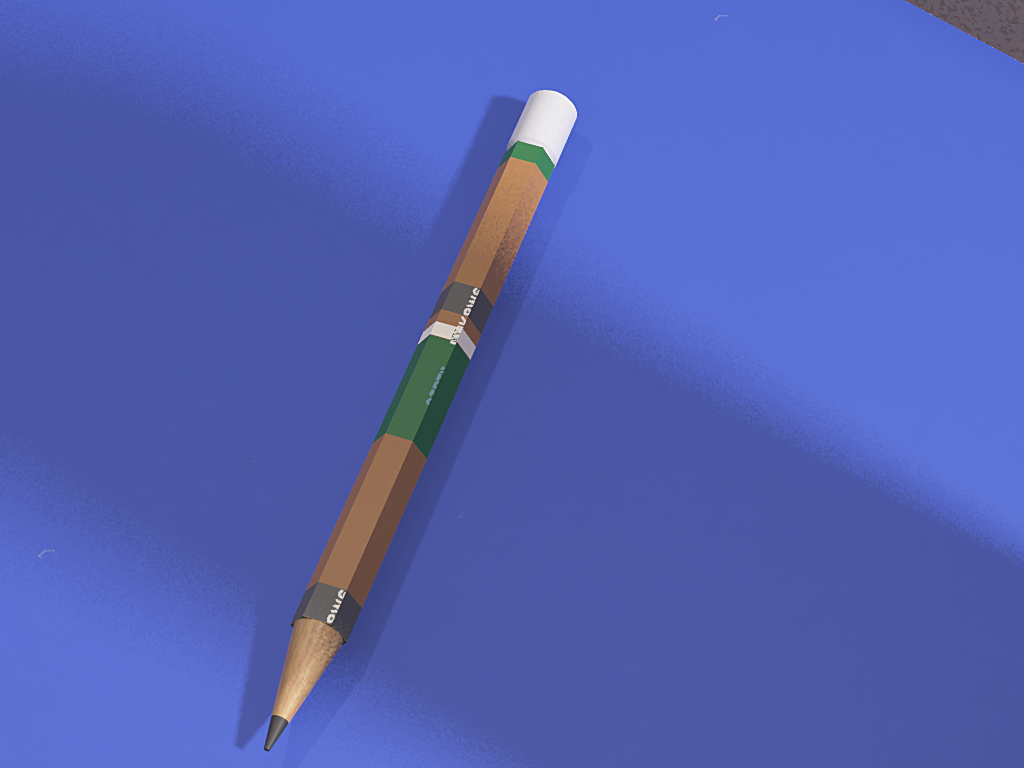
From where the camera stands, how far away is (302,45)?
1.476 ft

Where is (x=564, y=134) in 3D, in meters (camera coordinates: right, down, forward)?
(0.010, -0.046, 0.429)

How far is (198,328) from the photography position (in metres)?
0.41

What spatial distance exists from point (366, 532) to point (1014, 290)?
0.13 meters

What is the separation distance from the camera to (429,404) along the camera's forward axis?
1.281 ft

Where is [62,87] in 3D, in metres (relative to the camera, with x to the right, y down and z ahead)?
(-0.085, -0.056, 0.443)

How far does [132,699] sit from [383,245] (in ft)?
0.32

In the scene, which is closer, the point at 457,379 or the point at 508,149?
the point at 457,379

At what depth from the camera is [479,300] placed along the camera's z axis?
40.4 cm

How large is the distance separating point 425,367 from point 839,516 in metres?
0.07

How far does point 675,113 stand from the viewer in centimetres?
44.1

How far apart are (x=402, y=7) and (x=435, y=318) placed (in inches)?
3.26

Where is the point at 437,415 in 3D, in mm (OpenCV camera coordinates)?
(-12, 5, 392)

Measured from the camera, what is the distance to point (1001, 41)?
0.45m

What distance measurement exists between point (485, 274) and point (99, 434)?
72 mm

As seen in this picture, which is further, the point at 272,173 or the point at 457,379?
the point at 272,173

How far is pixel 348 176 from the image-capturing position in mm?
431

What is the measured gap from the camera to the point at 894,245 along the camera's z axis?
42.3 cm

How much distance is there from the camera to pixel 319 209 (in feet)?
1.40

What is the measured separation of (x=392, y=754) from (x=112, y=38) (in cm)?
16.3
